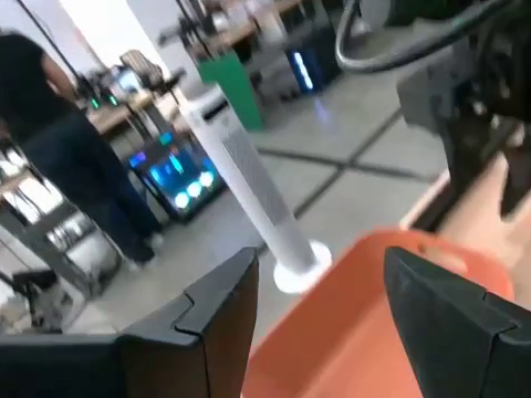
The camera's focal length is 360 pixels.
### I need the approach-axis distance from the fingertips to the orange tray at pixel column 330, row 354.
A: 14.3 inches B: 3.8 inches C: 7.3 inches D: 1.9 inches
C

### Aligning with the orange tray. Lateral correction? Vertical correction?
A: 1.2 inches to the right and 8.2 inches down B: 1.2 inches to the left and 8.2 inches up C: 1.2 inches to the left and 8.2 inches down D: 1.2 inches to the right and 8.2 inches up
A

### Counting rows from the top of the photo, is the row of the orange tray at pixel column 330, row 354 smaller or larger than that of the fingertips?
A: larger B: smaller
A

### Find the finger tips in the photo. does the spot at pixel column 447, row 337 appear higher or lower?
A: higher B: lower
B

